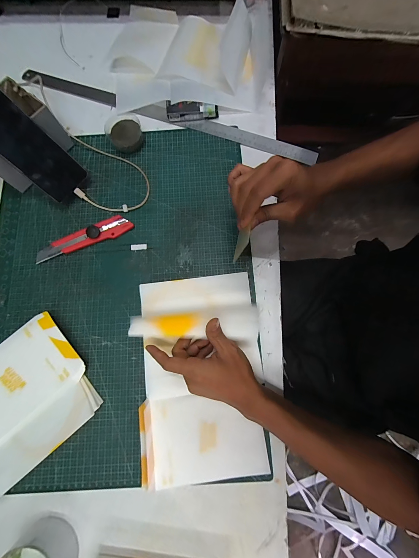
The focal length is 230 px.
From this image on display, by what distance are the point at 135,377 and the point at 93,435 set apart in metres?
0.098

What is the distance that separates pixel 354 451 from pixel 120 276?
1.324 ft

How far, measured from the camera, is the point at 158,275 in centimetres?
39.0

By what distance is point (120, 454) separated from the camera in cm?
33.4

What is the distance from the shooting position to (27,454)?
321 millimetres

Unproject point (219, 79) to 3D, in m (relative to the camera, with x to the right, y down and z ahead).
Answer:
(0.019, -0.389, 0.450)

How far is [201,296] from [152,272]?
0.093 m

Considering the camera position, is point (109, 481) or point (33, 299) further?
point (33, 299)

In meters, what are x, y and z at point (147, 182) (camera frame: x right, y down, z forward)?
(-0.116, -0.179, 0.429)

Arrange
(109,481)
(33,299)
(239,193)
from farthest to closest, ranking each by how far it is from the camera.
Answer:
(33,299), (109,481), (239,193)

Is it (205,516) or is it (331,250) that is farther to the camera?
(331,250)

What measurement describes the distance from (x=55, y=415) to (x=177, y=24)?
0.817 metres

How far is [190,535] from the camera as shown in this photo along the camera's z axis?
313mm

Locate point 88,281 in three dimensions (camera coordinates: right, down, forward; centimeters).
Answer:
(-20.5, 0.4, 39.2)

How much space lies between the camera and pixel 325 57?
43.2 cm

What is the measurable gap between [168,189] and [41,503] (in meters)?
0.515

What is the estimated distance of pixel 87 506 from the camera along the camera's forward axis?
0.322 metres

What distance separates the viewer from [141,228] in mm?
409

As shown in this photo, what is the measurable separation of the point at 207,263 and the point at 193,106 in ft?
1.022

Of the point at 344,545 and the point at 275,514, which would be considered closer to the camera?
the point at 275,514

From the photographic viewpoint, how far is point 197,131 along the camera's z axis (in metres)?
0.451

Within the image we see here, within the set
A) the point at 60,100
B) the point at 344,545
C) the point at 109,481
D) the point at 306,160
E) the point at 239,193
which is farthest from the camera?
the point at 344,545

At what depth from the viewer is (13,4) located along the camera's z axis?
535mm
